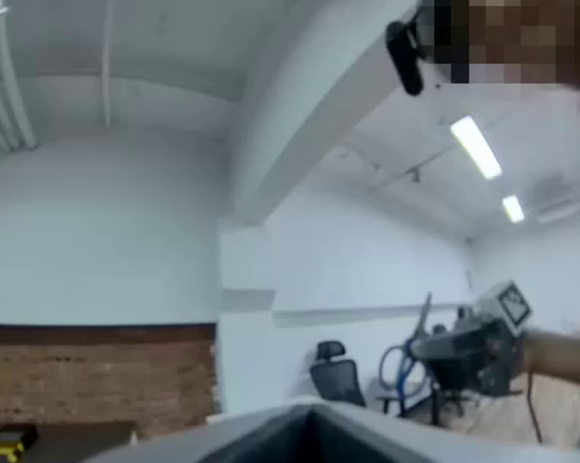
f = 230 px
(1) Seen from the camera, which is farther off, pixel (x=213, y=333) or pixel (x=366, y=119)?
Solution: pixel (x=366, y=119)
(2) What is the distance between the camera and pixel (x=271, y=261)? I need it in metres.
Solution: ~1.67 m
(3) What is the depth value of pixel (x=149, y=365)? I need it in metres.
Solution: ~1.25 m
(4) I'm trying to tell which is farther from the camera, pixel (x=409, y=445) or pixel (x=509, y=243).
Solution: pixel (x=509, y=243)
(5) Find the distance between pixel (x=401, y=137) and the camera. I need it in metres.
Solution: ~2.30 m
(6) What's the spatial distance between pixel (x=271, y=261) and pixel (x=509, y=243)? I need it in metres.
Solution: ~5.52 m
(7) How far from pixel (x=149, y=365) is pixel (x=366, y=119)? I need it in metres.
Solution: ~2.73 m
